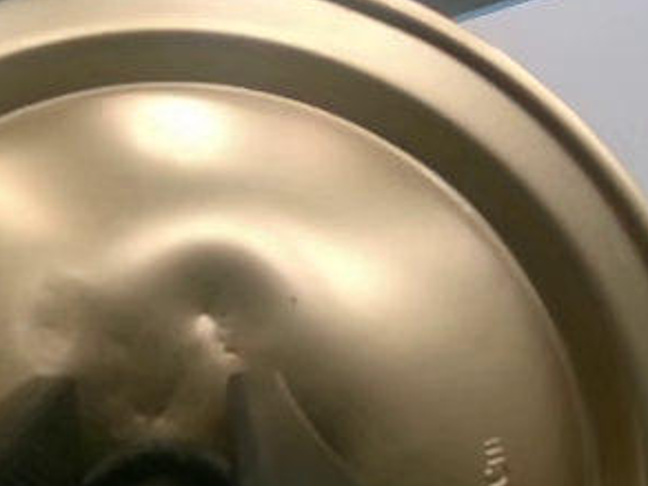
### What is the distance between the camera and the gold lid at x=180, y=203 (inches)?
5.6 in from the camera.

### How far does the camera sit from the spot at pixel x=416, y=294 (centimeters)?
I'd say 14.8 cm.

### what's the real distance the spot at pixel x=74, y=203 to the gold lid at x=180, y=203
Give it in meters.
Best guess: 0.018 m.

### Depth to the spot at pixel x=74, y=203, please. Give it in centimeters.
Around 14.2 cm.

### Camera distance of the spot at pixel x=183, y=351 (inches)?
It's about 5.6 in away.

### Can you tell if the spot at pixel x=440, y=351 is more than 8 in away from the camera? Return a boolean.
False

